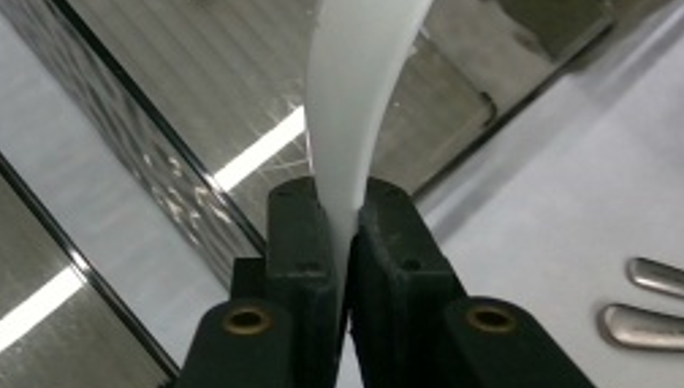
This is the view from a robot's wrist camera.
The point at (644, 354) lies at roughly 10.2 in from the camera.
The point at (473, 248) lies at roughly 10.0 in from the camera.
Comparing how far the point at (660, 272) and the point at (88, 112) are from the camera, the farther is the point at (660, 272).
